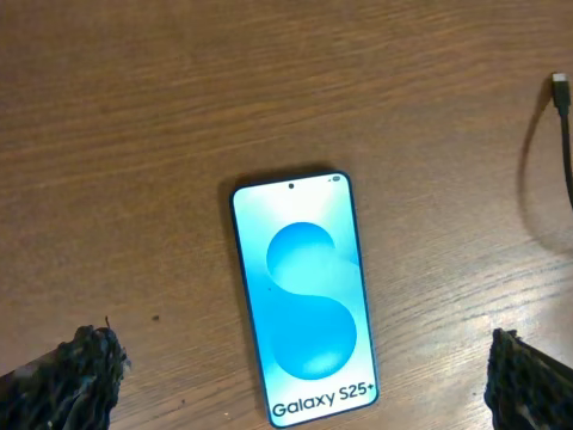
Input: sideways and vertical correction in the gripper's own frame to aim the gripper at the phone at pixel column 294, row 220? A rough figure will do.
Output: Go 1 cm left and 4 cm down.
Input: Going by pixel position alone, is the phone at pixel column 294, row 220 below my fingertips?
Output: No.
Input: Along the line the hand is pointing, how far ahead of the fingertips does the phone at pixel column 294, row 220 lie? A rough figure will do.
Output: 14 cm in the pointing direction.
